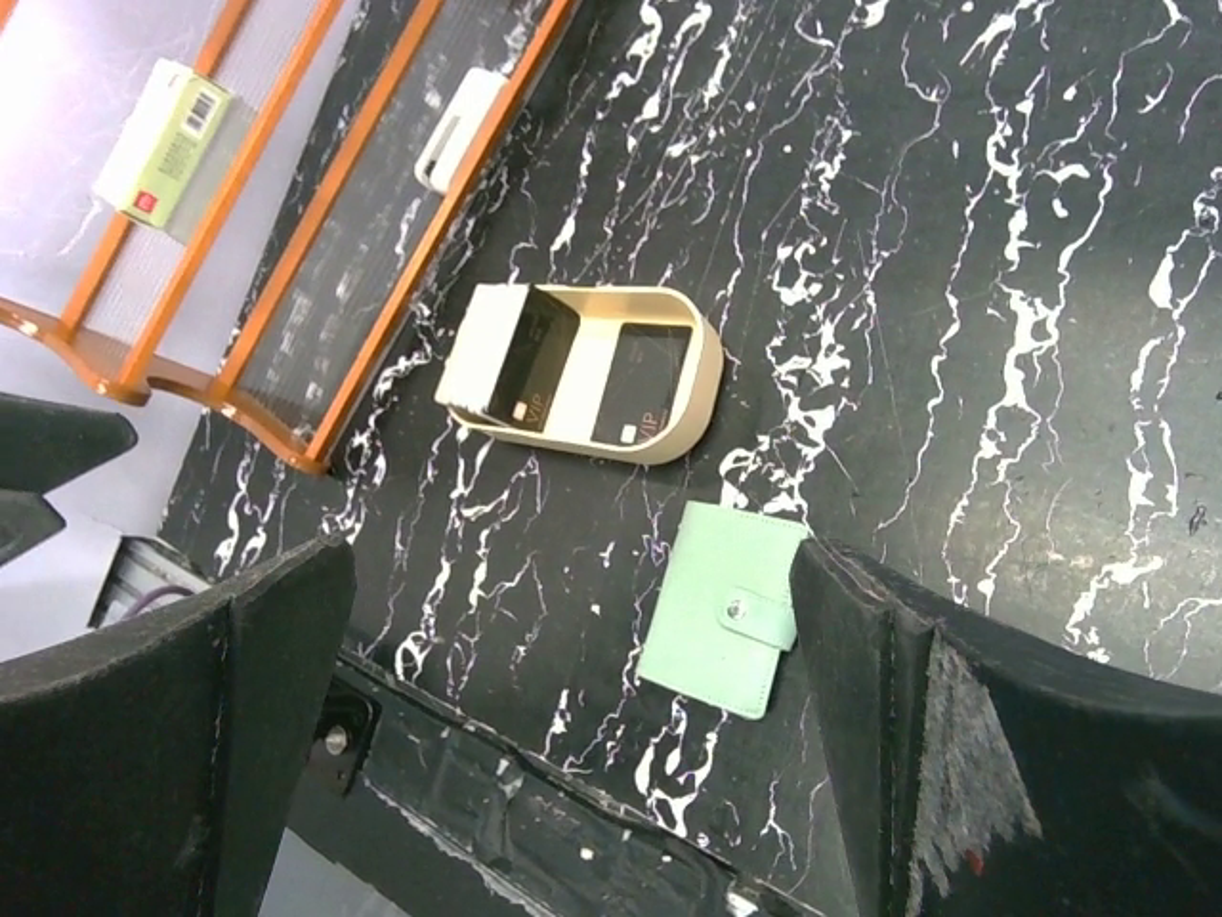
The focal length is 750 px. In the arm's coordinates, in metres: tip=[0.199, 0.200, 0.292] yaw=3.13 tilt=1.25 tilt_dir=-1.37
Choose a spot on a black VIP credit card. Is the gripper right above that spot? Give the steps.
Black VIP credit card: at (545, 333)
Where the gripper would land: (879, 642)
Gap right in the picture ≈ -0.182 m
Gap up in the picture ≈ 0.206 m
Picture right, in the arm's axes = (cos(yaw), sin(yaw)) = (cos(3.13), sin(3.13)) = (-1.000, 0.012)
Picture up, in the arm's axes = (-sin(yaw), cos(yaw)) = (-0.012, -1.000)
Move = gap right × picture right + gap up × picture up = -0.182 × (-1.000, 0.012) + 0.206 × (-0.012, -1.000) = (0.180, -0.208) m
Target = tip + move = (0.199, 0.200) + (0.180, -0.208) = (0.379, -0.008) m
Length of the move = √(0.180² + (-0.208)²) = 0.275 m
Lined up (within 0.02 m)? 0.275 ≥ 0.02, so no
